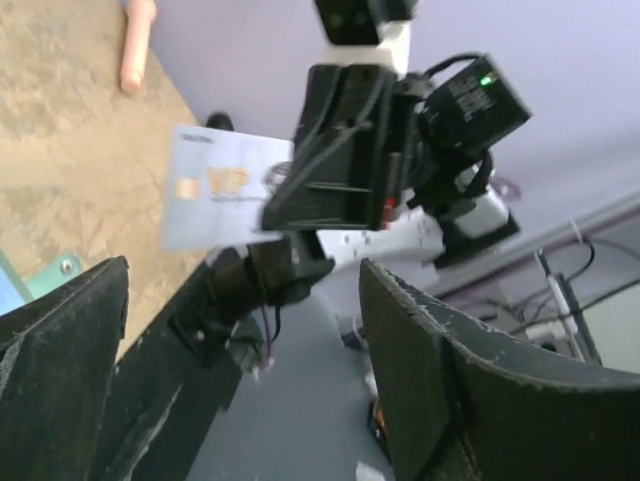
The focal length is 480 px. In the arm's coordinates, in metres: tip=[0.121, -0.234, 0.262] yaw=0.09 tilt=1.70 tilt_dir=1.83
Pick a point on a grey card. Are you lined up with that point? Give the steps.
Grey card: at (220, 170)
Going straight down, the gripper lands: left of the picture
Offset right in the picture: about 0.003 m
Offset up in the picture: about 0.075 m
Picture right, in the arm's axes = (cos(yaw), sin(yaw)) = (cos(0.09), sin(0.09)) = (0.996, 0.090)
Picture up, in the arm's axes = (-sin(yaw), cos(yaw)) = (-0.090, 0.996)
Move = offset right * picture right + offset up * picture up = 0.003 * (0.996, 0.090) + 0.075 * (-0.090, 0.996) = (-0.004, 0.075) m
New position = tip + move = (0.121, -0.234) + (-0.004, 0.075) = (0.117, -0.159) m
Distance to move = sqrt((-0.004)^2 + 0.075^2) = 0.075 m
Lined up (within 0.02 m)? 0.075 >= 0.02, so no
